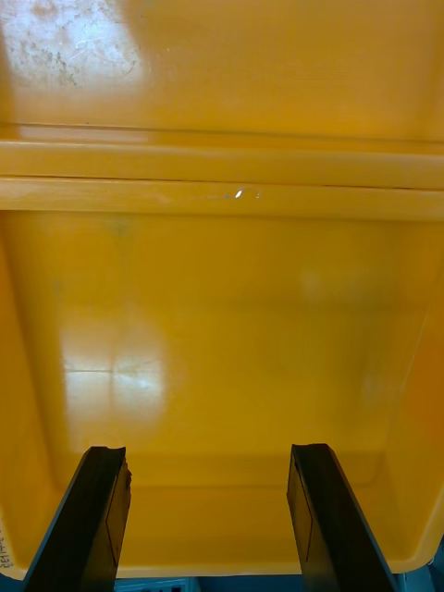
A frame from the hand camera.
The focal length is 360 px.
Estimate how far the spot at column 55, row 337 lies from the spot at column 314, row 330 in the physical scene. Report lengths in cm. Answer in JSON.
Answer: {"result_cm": 19.3}
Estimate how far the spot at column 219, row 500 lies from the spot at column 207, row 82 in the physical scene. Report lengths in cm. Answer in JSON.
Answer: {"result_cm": 33.7}
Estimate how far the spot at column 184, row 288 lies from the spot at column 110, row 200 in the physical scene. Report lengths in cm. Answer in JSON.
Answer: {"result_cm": 10.1}
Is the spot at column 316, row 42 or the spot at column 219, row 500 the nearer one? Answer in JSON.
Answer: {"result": "spot at column 316, row 42"}
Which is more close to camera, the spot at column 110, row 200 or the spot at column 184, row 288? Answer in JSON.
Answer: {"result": "spot at column 110, row 200"}
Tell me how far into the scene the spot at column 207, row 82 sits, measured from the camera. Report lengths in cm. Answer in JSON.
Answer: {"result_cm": 20.3}
